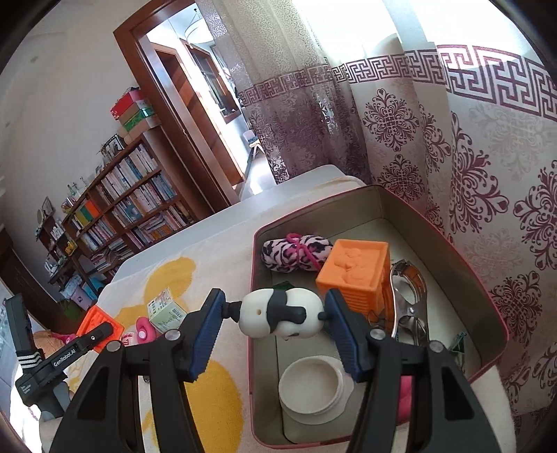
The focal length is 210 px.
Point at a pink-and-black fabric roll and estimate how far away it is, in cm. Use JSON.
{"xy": [296, 251], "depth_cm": 23.7}
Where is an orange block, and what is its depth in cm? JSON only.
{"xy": [355, 272], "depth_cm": 16.5}
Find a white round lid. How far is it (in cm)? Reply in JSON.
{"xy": [312, 383], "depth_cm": 14.3}
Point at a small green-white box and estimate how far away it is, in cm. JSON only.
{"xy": [165, 310], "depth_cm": 25.8}
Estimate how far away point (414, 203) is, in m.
0.462
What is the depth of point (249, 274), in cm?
30.9
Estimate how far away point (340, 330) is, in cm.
8.3
